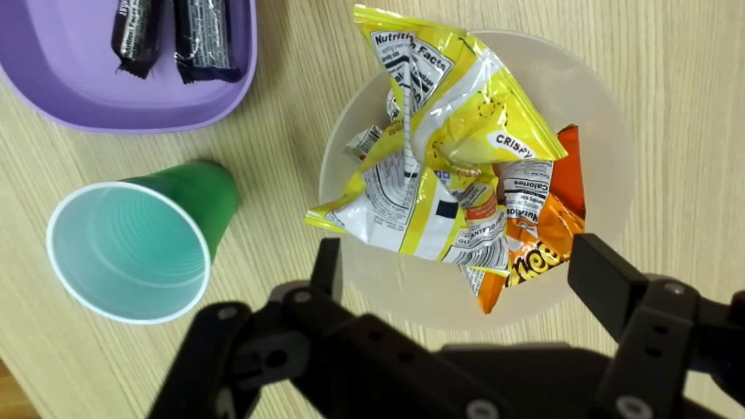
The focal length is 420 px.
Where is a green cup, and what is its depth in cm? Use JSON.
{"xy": [135, 228], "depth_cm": 30.5}
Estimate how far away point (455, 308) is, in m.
0.323
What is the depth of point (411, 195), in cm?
20.2
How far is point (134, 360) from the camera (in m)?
0.414
